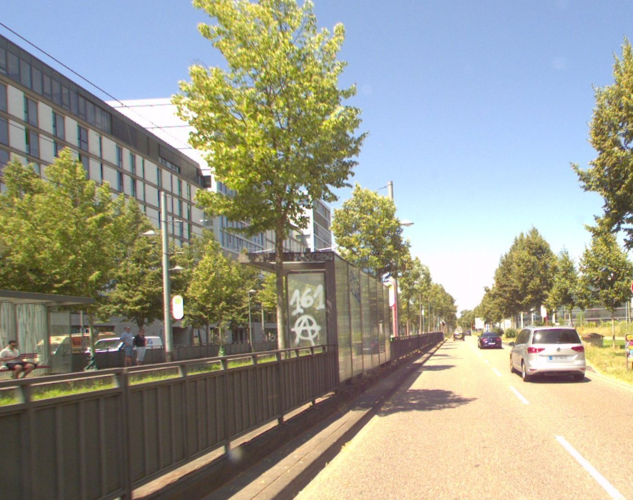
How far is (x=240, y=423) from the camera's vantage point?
204 inches

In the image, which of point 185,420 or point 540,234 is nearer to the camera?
point 185,420

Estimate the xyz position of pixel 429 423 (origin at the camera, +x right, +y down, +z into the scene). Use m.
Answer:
(1.85, 2.83, 7.34)

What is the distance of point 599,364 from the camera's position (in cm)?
1547

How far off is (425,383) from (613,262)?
1710cm

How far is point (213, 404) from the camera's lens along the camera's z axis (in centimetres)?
470

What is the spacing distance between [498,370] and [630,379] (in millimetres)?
5974

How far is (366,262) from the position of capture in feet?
57.3

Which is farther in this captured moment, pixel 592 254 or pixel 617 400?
pixel 592 254

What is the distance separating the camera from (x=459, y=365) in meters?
19.6

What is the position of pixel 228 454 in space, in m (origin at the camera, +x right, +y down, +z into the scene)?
(-0.87, 2.04, 4.87)

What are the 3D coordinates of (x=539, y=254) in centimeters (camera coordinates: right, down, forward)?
(2212, -5, 4350)

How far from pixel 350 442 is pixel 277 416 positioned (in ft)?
3.72

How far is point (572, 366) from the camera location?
1079 cm

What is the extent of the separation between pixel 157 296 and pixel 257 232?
33790 millimetres

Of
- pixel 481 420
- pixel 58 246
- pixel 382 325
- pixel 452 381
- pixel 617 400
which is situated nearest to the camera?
pixel 481 420

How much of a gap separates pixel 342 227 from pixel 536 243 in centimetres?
3247

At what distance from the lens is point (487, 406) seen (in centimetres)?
870

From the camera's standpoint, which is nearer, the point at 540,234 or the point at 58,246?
the point at 58,246

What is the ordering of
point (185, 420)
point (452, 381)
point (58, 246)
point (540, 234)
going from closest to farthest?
1. point (185, 420)
2. point (452, 381)
3. point (58, 246)
4. point (540, 234)

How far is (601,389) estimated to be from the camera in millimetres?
10183

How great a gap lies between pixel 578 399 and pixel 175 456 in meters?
8.23

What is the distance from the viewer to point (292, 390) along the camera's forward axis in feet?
22.2
